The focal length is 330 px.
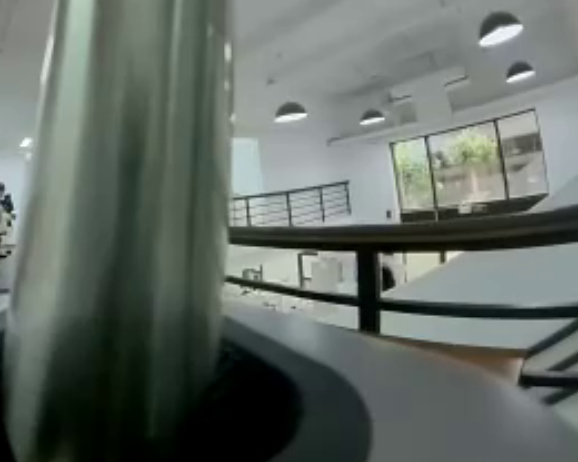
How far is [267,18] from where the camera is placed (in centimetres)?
445.3

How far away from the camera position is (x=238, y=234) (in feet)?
4.650

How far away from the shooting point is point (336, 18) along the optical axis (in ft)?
15.803

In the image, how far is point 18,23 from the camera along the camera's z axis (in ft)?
8.364

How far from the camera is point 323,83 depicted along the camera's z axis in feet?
21.218

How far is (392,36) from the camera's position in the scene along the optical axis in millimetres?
5652

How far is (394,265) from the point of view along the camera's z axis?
8.382m
